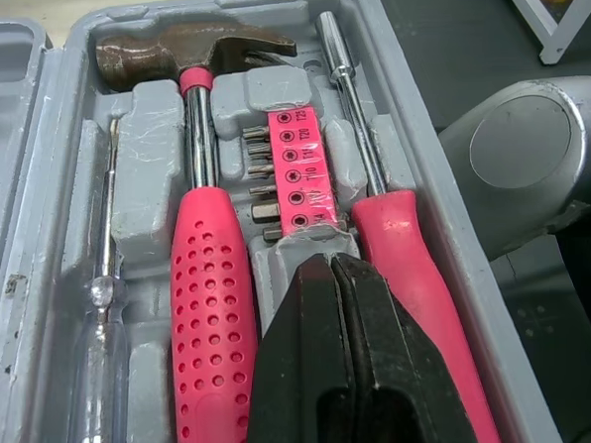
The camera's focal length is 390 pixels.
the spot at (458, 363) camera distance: 9.2 cm
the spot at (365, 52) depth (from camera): 15.3 cm
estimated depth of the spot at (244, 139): 13.6 cm
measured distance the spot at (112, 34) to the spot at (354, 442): 16.4 cm
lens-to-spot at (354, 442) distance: 6.1 cm
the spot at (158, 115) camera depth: 13.6 cm
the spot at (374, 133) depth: 13.3 cm
